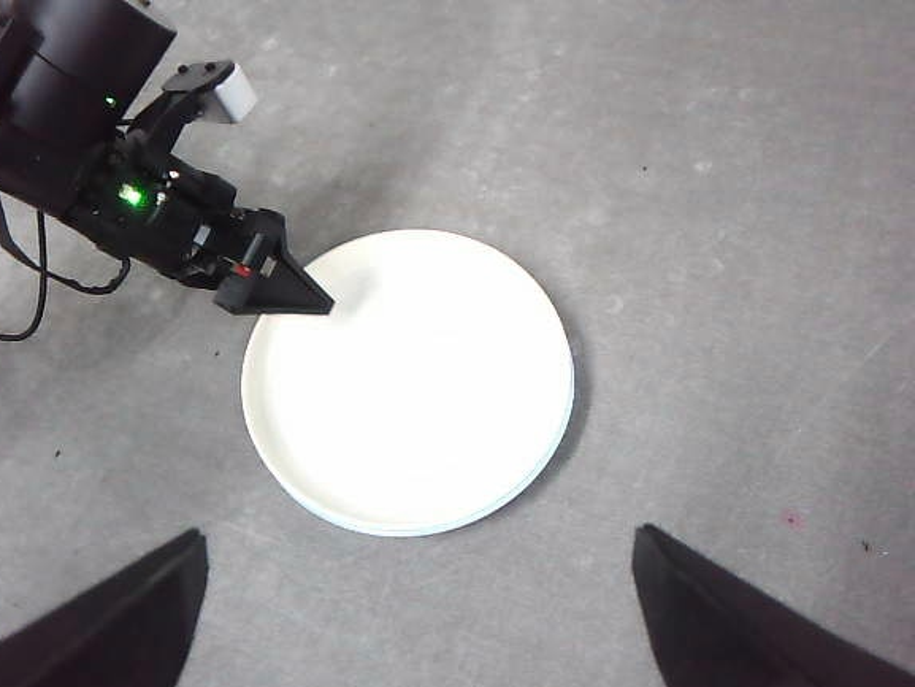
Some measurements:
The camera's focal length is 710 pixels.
finger-to-white plate seen at (409, 381) gap: 34.1 centimeters
